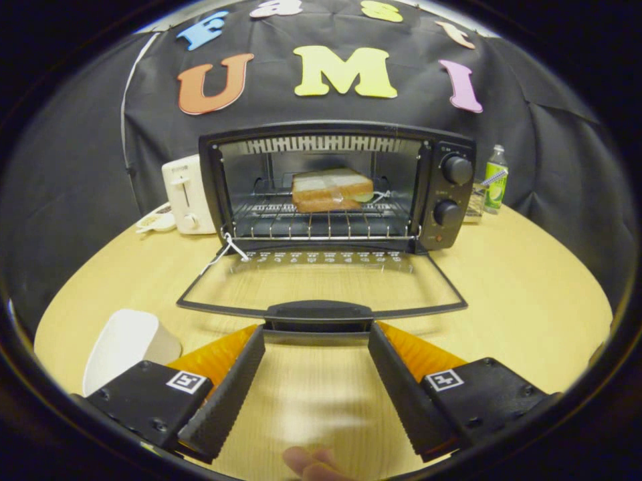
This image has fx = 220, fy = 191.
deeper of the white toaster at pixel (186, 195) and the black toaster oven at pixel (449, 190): the white toaster
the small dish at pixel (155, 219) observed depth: 15.7 inches
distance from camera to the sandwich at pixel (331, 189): 10.7 inches
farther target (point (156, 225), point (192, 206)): point (156, 225)
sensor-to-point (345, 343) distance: 6.7 inches
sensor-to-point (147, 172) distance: 22.8 inches
